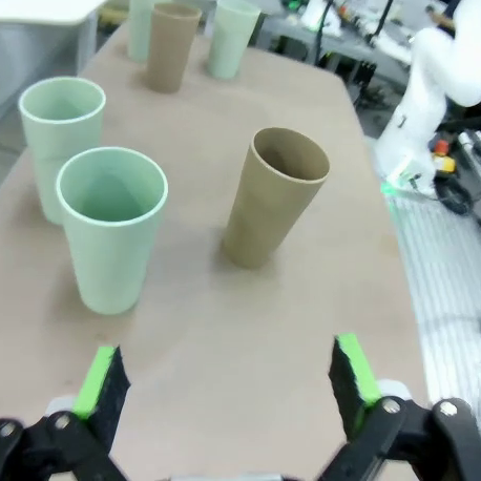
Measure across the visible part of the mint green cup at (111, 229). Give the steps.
Physical span ≈ 7.4 cm
Opposite edges: (67, 238), (159, 221)
Span in pixels = √((159 - 67)² + (238 - 221)²) = 94 px
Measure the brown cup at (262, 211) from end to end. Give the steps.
Physical span ≈ 17.2 cm
Opposite edges: (236, 264), (301, 134)
Span in pixels = √((301 - 236)² + (264 - 134)²) = 145 px
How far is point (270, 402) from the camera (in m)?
0.36
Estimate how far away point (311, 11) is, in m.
1.69
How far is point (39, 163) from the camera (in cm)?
37.7
